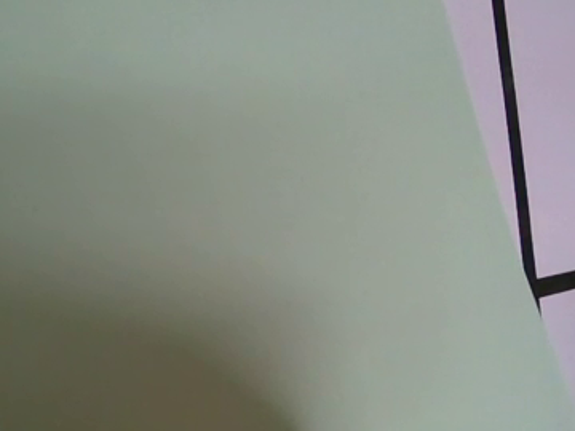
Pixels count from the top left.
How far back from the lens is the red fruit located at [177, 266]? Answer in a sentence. This photo doesn't show any red fruit.
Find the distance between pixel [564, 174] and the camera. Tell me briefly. Depth: 13.6 centimeters.
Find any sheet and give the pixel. [210, 205]
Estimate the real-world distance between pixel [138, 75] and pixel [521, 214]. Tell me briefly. Close to 8.0 centimeters.
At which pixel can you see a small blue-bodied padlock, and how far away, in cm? This image doesn't seem to have a small blue-bodied padlock in it.
